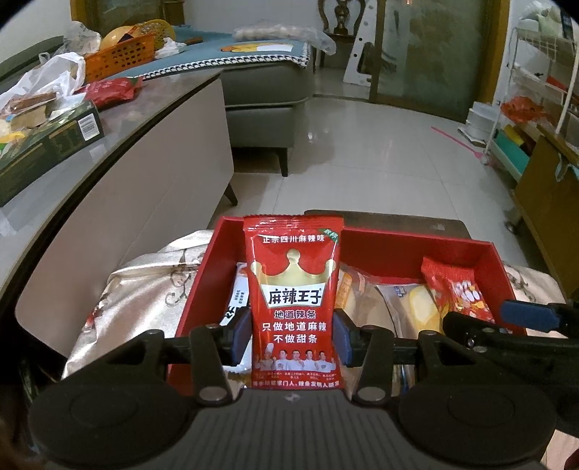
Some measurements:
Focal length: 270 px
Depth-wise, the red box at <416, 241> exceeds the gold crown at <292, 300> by 3.4 inches.
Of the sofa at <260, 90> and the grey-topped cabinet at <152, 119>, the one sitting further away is the sofa.
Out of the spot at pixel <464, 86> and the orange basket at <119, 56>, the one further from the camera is the spot at pixel <464, 86>.
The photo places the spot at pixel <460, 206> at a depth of 31.2 inches.
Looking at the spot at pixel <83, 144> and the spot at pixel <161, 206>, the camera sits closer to the spot at pixel <83, 144>.
